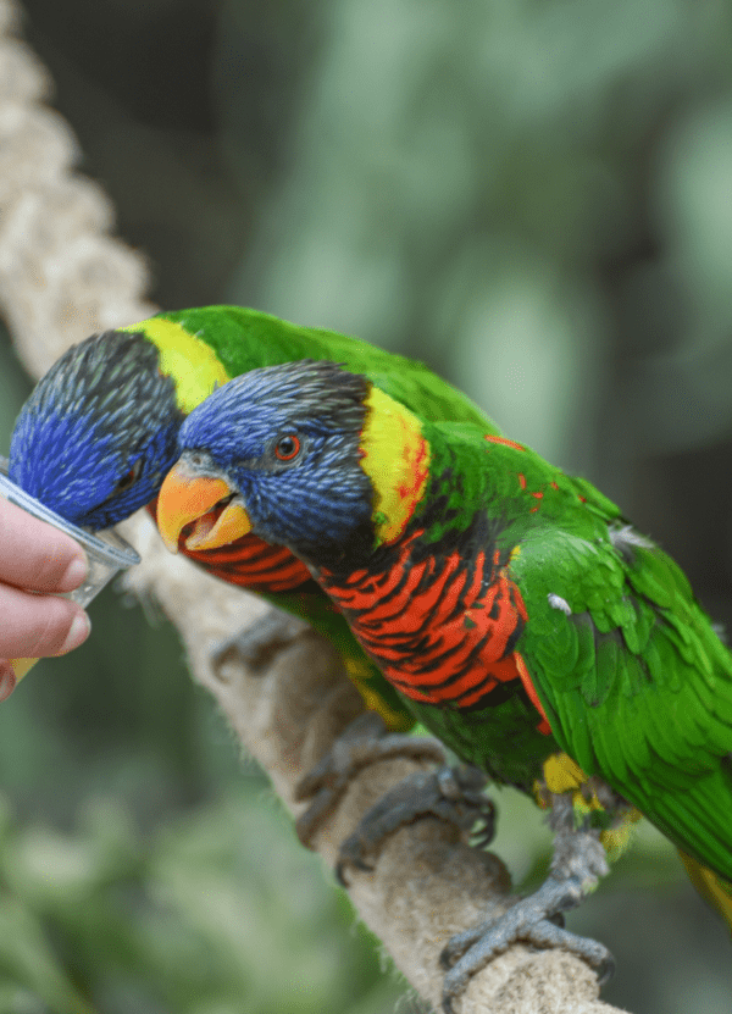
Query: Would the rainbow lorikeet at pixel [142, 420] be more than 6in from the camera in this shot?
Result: Yes
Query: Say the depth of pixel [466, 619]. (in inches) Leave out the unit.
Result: 11.5
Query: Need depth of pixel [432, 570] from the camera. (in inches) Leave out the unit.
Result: 11.5
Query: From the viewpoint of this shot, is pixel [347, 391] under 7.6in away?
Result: No
